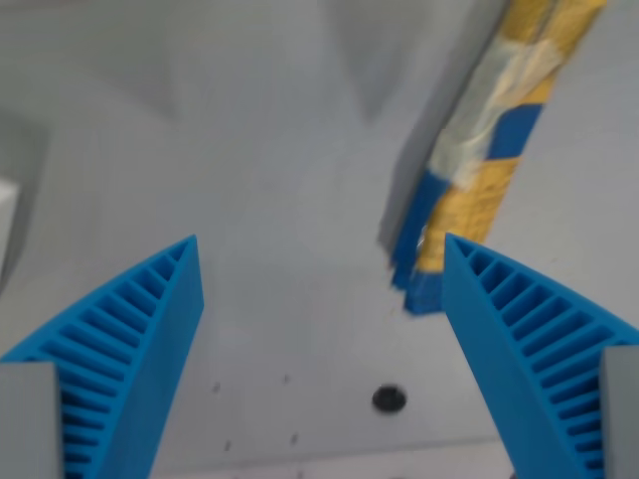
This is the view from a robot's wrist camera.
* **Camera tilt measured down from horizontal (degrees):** 69
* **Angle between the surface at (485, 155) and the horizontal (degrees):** 29
